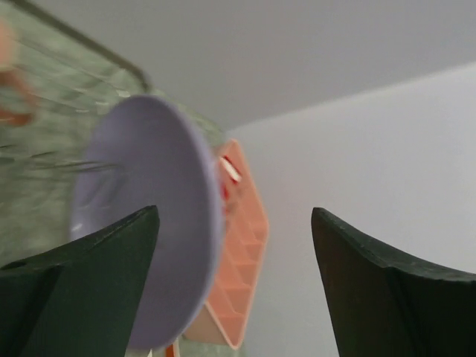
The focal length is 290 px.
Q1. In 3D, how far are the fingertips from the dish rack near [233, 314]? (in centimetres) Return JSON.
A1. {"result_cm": 38.1}

